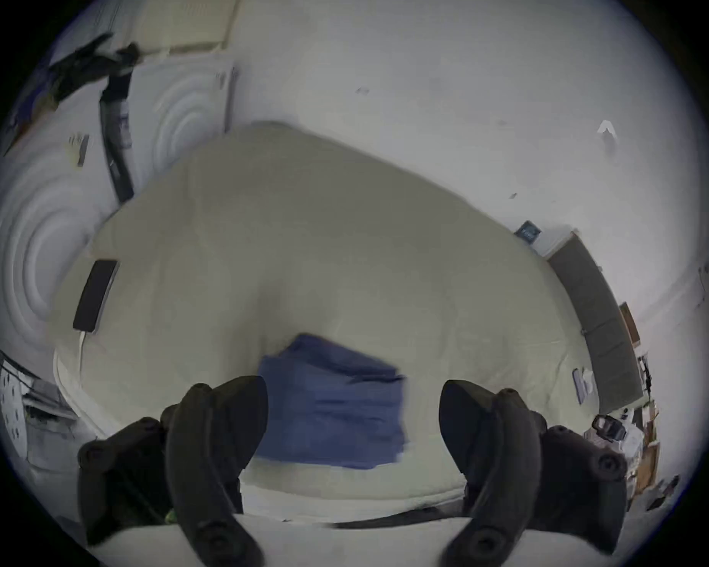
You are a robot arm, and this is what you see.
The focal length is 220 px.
[INFO] depth at the surface at (465,312): 20.4 in
[INFO] camera distance the surface at (477,131) minus the surface at (395,350): 14.5 in
[INFO] nearest pick (the surface at (424,253), the surface at (375,298)): the surface at (375,298)
[INFO] nearest pick (the surface at (410,358), the surface at (429,255)): the surface at (410,358)
